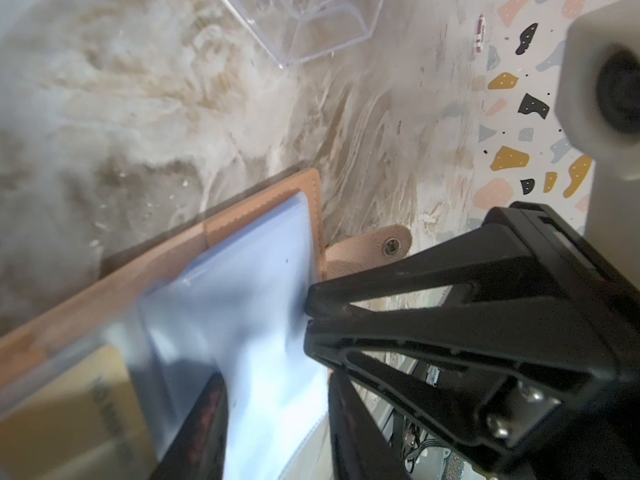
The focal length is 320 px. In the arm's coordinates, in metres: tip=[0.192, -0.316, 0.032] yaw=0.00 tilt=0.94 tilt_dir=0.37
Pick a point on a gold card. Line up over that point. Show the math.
Gold card: at (67, 415)
Where the gripper would land: (234, 372)
Error right in the picture: about -0.047 m
Error up in the picture: about 0.016 m (measured in the arm's xy plane; from this camera angle, the point appears below the landing spot)
Picture right, in the arm's axes = (cos(yaw), sin(yaw)) = (cos(0.00), sin(0.00)) = (1.000, 0.000)
Picture up, in the arm's axes = (-sin(yaw), cos(yaw)) = (0.000, 1.000)
Move = error right * picture right + error up * picture up = -0.047 * (1.000, 0.000) + 0.016 * (0.000, 1.000) = (-0.047, 0.016) m
Goal = tip + move = (0.192, -0.316) + (-0.047, 0.016) = (0.145, -0.300) m
Distance to move = sqrt((-0.047)^2 + 0.016^2) = 0.050 m
Lined up already (within 0.02 m)? 0.050 >= 0.02, so no
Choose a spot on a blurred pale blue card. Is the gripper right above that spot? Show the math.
Blurred pale blue card: at (268, 385)
Where the gripper would land: (234, 372)
Error right in the picture: about 0.017 m
Error up in the picture: about -0.014 m
Picture right, in the arm's axes = (cos(yaw), sin(yaw)) = (cos(0.00), sin(0.00)) = (1.000, 0.000)
Picture up, in the arm's axes = (-sin(yaw), cos(yaw)) = (0.000, 1.000)
Move = error right * picture right + error up * picture up = 0.017 * (1.000, 0.000) + (-0.014) * (0.000, 1.000) = (0.017, -0.014) m
Goal = tip + move = (0.192, -0.316) + (0.017, -0.014) = (0.209, -0.330) m
Distance to move = sqrt(0.017^2 + (-0.014)^2) = 0.022 m
Lined up (within 0.02 m)? 0.022 >= 0.02, so no
